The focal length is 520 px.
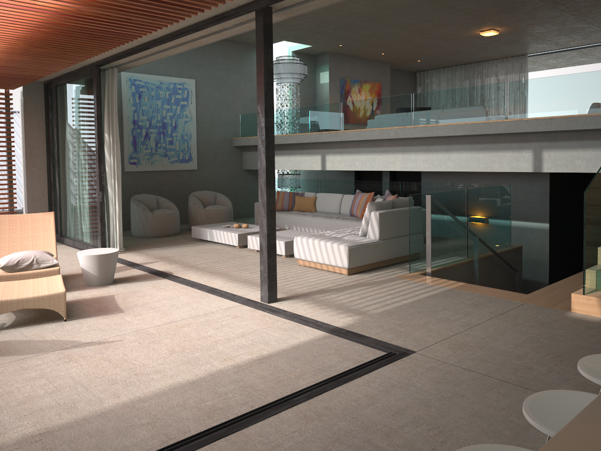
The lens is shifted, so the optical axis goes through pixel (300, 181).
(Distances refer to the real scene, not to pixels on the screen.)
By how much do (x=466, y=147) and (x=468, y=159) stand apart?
0.66 ft

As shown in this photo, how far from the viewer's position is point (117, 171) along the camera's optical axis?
8303 mm

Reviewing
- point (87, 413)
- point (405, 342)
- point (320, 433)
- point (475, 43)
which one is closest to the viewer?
point (320, 433)

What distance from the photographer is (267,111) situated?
513 cm

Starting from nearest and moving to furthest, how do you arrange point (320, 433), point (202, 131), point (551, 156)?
1. point (320, 433)
2. point (551, 156)
3. point (202, 131)

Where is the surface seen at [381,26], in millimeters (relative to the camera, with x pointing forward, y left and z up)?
(11292, -1770, 3390)

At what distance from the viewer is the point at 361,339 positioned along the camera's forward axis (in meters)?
4.13

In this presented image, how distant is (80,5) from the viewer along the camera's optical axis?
4.43 metres

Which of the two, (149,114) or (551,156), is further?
(149,114)

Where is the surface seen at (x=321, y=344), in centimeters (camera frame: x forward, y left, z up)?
(410, -17, -128)

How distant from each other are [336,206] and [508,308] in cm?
512

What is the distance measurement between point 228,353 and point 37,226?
3.88 meters

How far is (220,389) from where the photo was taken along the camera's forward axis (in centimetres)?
333

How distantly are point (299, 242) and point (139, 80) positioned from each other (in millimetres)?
6010

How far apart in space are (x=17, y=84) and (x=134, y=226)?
10.4ft

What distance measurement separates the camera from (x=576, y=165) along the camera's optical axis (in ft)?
23.3

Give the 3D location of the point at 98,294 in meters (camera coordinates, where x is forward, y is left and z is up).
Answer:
(5.74, 2.23, -1.24)

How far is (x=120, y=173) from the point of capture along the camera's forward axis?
833 centimetres

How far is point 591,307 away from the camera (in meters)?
4.65

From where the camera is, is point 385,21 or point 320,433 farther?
point 385,21

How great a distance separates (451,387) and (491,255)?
4.77 metres

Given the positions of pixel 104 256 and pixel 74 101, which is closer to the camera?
pixel 104 256

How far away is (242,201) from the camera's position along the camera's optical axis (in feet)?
42.1
